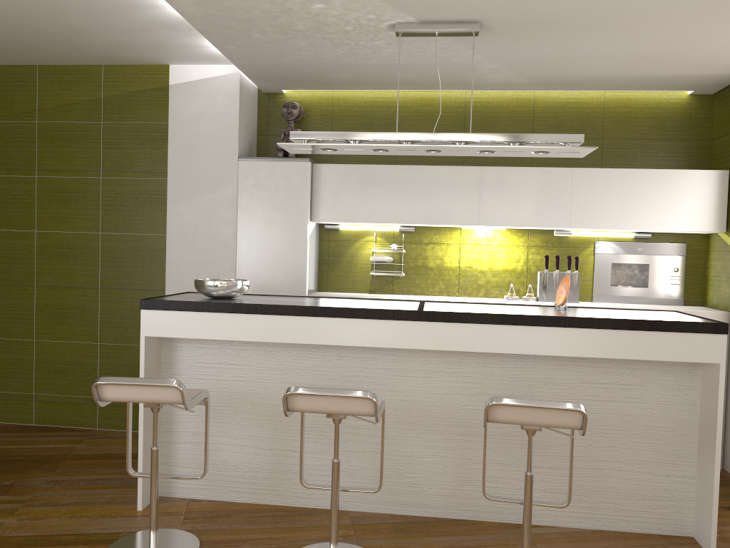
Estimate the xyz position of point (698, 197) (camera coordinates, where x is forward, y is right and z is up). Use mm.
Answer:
(4422, 2331, 536)

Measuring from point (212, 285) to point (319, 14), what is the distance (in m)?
1.56

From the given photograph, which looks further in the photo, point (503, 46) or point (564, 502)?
point (503, 46)

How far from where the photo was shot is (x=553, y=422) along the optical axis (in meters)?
2.55

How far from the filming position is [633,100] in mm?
4769

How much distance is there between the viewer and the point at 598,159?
4.81 meters

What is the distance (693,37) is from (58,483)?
444 centimetres

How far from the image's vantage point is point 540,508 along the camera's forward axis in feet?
11.0

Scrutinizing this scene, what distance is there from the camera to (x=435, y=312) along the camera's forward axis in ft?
10.4

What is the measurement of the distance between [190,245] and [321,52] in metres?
1.72

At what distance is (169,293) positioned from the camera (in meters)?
4.73

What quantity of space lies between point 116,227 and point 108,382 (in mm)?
2371

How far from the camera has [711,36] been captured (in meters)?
3.50

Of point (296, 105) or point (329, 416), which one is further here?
point (296, 105)

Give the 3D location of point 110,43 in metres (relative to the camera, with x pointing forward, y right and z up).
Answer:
(4.22, -1.70, 1.54)

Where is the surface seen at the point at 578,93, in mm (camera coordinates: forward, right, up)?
(4808, 1624, 1374)

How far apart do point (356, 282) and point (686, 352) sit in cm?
259

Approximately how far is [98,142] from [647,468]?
14.0 ft

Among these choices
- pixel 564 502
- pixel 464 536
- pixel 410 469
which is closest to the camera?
pixel 564 502

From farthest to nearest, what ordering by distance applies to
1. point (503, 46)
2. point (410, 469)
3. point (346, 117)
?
point (346, 117)
point (503, 46)
point (410, 469)

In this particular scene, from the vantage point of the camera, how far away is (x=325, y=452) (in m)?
3.47

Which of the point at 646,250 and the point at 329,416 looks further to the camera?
the point at 646,250

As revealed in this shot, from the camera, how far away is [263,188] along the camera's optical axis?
4629mm
